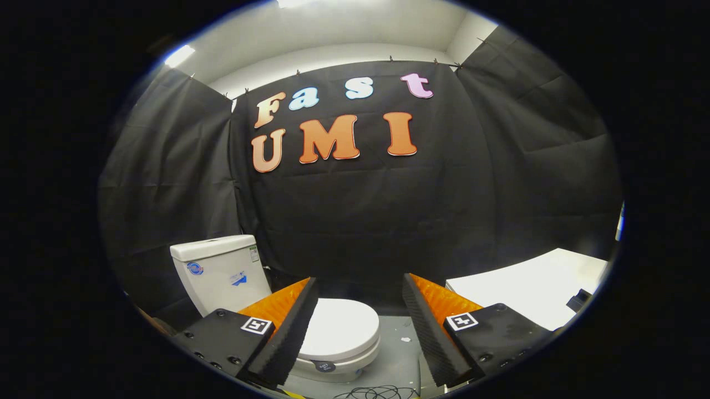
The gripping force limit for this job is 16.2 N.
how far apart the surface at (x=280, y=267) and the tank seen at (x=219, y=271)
36.6 inches
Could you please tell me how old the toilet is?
I'm afraid the photo can't show how old the toilet is.
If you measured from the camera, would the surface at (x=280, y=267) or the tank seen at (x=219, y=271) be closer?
the tank seen at (x=219, y=271)
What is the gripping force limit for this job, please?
16.2 N
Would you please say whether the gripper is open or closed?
The gripper is open, with a clear gap between its two fingers.
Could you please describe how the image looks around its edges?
The view is a wide fisheye image, with the edges and corners of the frame fading to black.
